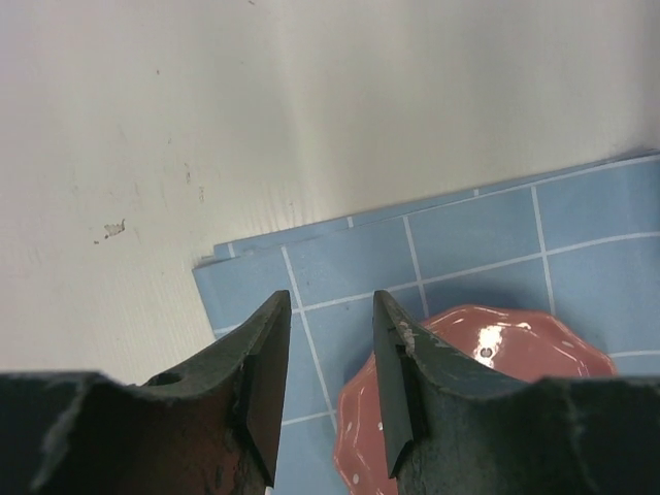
What's the camera depth reading for the spot at (137, 344), in mm? -> 290
I'd like the distance from the camera to the spot at (435, 208). I need it in mm. -> 257
depth of the spot at (442, 319)
I need it in mm. -> 256
So how far is the spot at (137, 344) from the spot at (136, 109), in mm? -> 163
Judge whether the spot at (242, 347) lies more than 40 mm away from the camera. Return a boolean. -> True
distance camera the spot at (347, 51)
I need it in mm. -> 241
